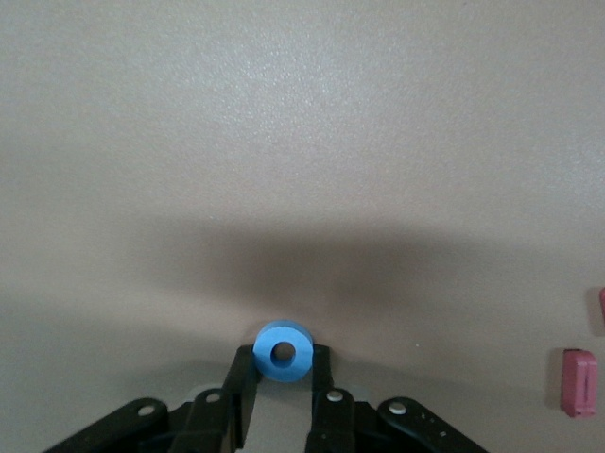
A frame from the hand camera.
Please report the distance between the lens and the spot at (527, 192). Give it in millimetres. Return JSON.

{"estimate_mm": 146}

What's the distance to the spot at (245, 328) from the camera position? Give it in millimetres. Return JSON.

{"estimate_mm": 157}

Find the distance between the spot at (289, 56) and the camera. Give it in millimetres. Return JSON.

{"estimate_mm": 140}

